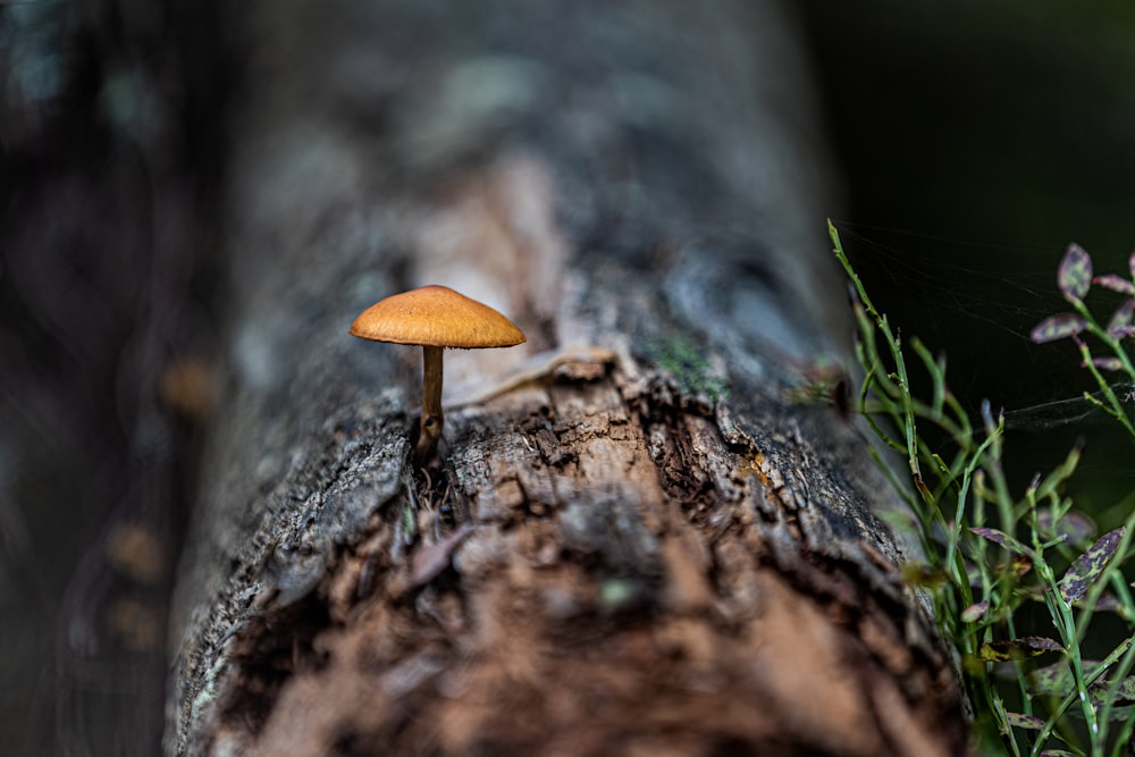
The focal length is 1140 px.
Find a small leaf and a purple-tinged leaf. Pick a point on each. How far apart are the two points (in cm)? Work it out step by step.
Small leaf: at (1090, 566), depth ~ 21.0 cm
Purple-tinged leaf: at (1016, 648), depth ~ 19.8 cm
Offset across the image ~ 2.2 cm
Depth offset = 21.0 - 19.8 = 1.2 cm
Distance = sqrt(offset across the image**2 + depth offset**2) = sqrt(2.2**2 + 1.2**2) = 2.5 cm
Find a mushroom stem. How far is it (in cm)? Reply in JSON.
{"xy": [430, 404], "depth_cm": 23.3}
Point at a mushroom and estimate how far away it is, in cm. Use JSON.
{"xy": [435, 335], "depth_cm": 21.4}
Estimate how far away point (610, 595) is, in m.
0.19
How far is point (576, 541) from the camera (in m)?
0.20
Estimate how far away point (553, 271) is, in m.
0.30
